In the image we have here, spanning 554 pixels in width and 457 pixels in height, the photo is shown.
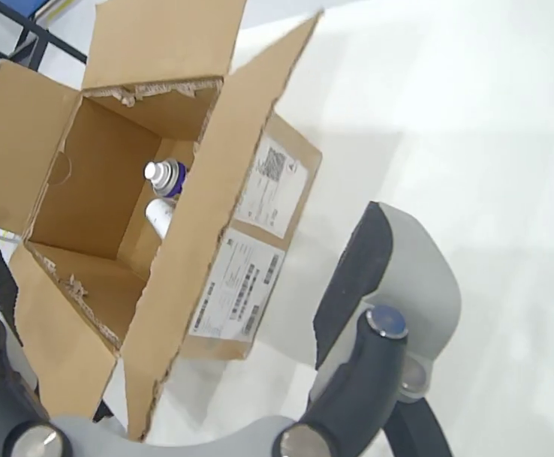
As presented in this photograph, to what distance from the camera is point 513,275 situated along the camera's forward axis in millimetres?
292

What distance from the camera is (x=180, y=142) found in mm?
529

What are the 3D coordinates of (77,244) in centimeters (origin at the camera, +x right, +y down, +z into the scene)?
(-28.9, 3.2, 49.2)

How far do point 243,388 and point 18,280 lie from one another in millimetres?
292

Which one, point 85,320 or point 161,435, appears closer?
point 85,320

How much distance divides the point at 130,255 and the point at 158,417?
216 millimetres

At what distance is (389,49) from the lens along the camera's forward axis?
37.9 cm

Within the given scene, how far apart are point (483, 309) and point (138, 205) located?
0.445 m

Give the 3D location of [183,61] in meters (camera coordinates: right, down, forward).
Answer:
(-0.080, -0.143, 0.298)

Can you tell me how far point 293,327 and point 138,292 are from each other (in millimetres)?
194

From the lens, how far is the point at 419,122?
0.350 meters

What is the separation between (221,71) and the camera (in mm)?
268

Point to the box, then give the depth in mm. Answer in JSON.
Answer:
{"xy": [110, 215], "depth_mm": 518}

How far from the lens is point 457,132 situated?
13.03 inches

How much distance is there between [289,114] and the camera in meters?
0.434

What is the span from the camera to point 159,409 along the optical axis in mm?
442
